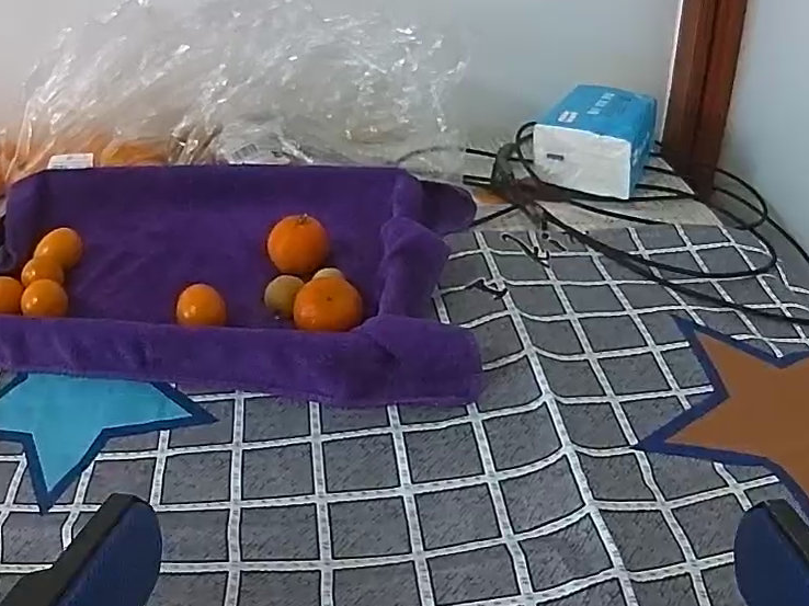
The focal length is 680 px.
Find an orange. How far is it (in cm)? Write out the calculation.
Location: (328, 306)
Opposite edges: (295, 302), (363, 304)
Size in pixels = sqrt((363 - 295)^2 + (304 - 302)^2) = 68 px
Real size ≈ 4.0 cm
Distance = focal length * real size / size in pixels = 680 * 4.0 / 68 = 40.0 cm
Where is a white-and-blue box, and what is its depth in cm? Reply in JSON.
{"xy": [596, 137], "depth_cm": 54.8}
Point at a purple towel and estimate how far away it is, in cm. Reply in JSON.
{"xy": [158, 231], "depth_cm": 49.5}
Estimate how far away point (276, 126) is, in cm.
55.1
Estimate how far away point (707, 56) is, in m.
0.65
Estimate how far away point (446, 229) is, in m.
0.51
